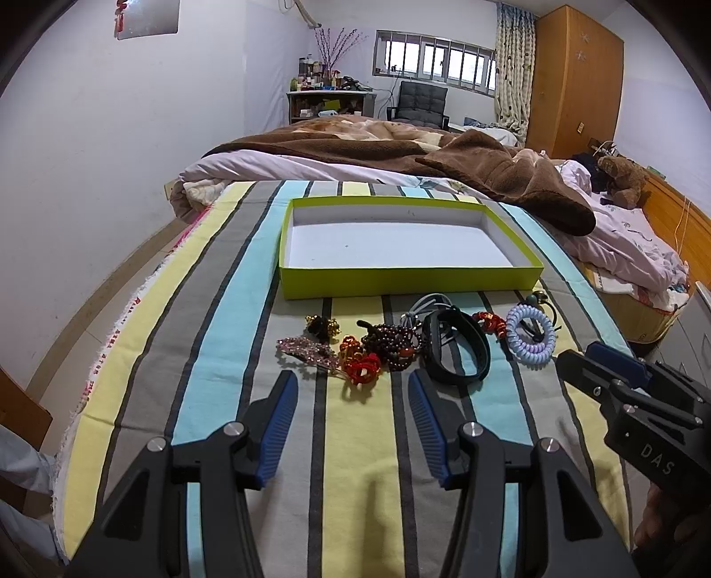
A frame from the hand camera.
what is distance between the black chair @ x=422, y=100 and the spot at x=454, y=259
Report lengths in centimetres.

248.6 cm.

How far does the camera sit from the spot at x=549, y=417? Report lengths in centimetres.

15.9 cm.

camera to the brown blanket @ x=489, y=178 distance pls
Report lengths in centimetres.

62.3 cm.

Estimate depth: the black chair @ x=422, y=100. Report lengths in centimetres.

191.0 cm.

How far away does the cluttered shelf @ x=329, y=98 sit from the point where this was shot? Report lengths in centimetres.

201.9 cm.

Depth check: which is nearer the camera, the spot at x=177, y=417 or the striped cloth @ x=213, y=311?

The spot at x=177, y=417.

